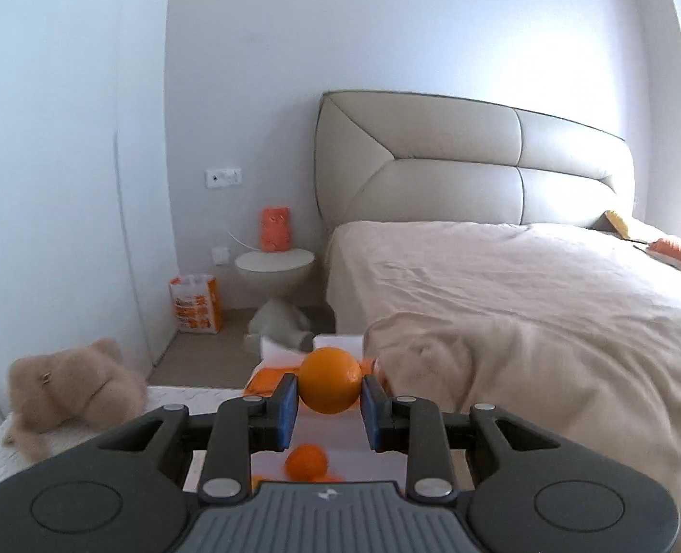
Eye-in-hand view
> Camera-to-small orange at column 329, row 380 range? A rough figure will do.
118 mm
> Give the range difference of the surface at column 391, row 176 relative to the surface at column 107, row 301. A rough figure will do.
408 mm
> Say whether the surface at column 310, row 130 is located less than 800 mm from the camera that shot this. Reply YES or NO.
NO
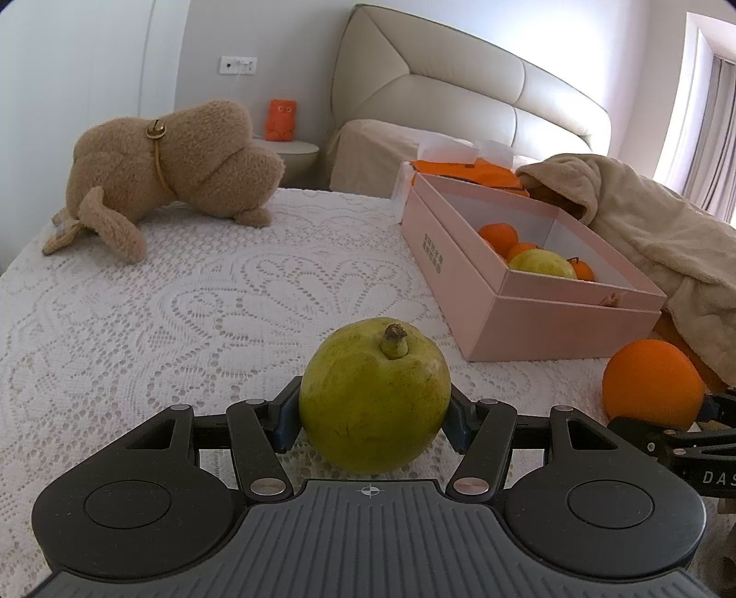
> Camera-to-surface at column 478, row 31 range? A rough figure will do.
1257 mm
> Give the range difference of the plush dog at column 175, row 161 relative to the green guava at column 374, row 398. A rough figure will do.
143 mm
> Say whether the surface at column 310, row 287 is located less than 400 mm from the camera that shot this. Reply YES or NO.
YES
